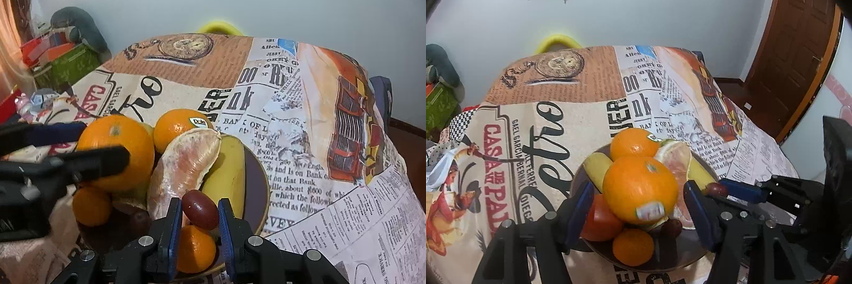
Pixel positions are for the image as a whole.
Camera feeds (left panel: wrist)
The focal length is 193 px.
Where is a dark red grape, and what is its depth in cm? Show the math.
Pixel: (201, 208)
Opposite edges: (187, 191), (213, 228)
Size in pixels = √((213 − 187)² + (228 − 191)²) = 45 px
Actual size ≈ 2.9 cm
Distance from the camera = focal length × actual size / size in pixels = 193 × 2.9 / 45 = 12.4 cm
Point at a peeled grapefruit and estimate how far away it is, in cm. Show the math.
Pixel: (185, 163)
Opposite edges: (151, 218), (207, 127)
Size in pixels = √((207 − 151)² + (218 − 127)²) = 107 px
Actual size ≈ 8.9 cm
Distance from the camera = focal length × actual size / size in pixels = 193 × 8.9 / 107 = 16.1 cm
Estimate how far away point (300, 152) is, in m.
0.204
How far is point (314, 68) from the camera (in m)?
0.284
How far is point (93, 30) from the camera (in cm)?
104.8
